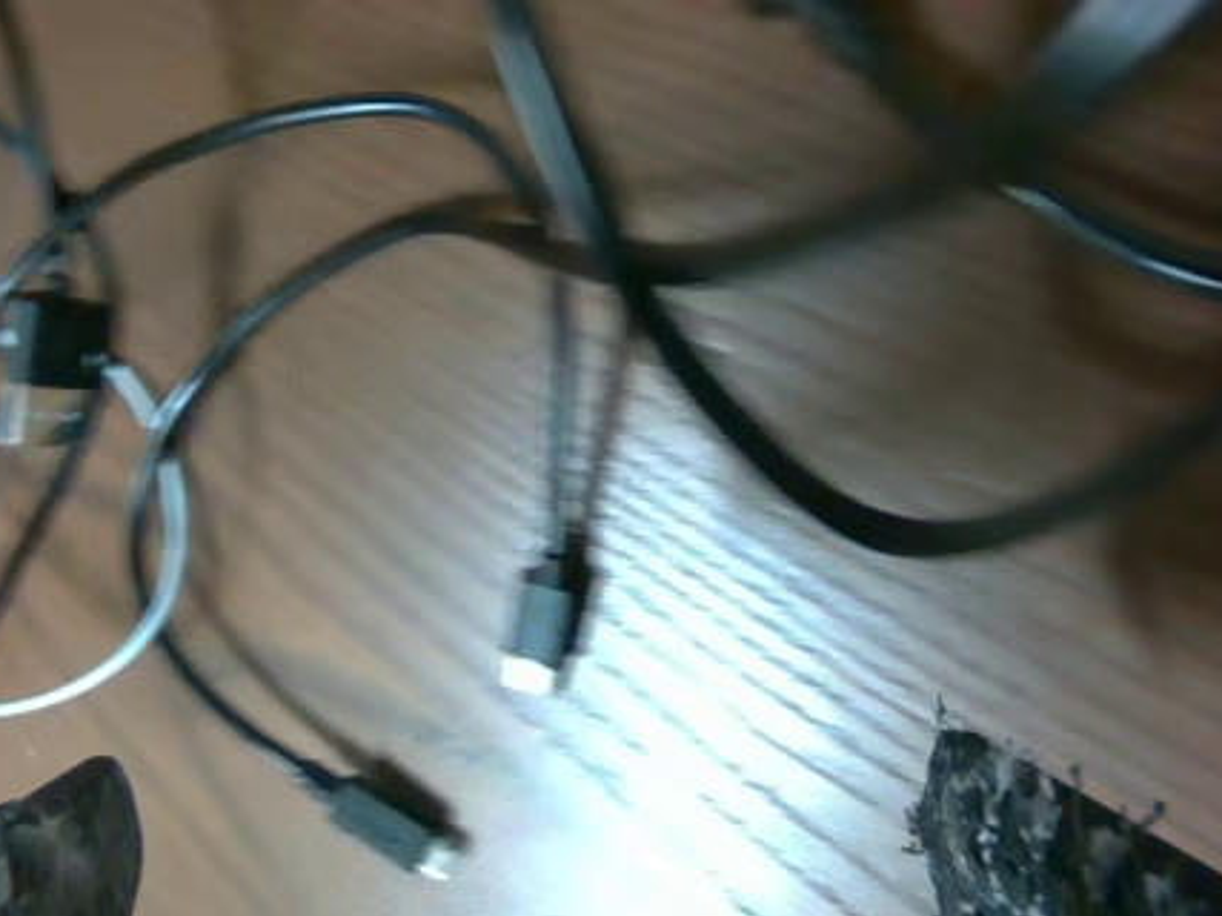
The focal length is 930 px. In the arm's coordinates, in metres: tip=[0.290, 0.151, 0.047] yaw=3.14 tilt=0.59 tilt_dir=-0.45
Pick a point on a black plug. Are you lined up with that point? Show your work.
Black plug: at (553, 591)
Where the gripper would land: (706, 671)
Error right in the picture: about -0.025 m
Error up in the picture: about 0.011 m
Picture right, in the arm's axes = (cos(yaw), sin(yaw)) = (cos(3.14), sin(3.14)) = (-1.000, 0.002)
Picture up, in the arm's axes = (-sin(yaw), cos(yaw)) = (-0.002, -1.000)
Move = error right * picture right + error up * picture up = -0.025 * (-1.000, 0.002) + 0.011 * (-0.002, -1.000) = (0.025, -0.011) m
New position = tip + move = (0.290, 0.151) + (0.025, -0.011) = (0.315, 0.140) m
Length of the move = sqrt(0.025^2 + (-0.011)^2) = 0.027 m
Lined up (within 0.02 m)? 0.027 >= 0.02, so no
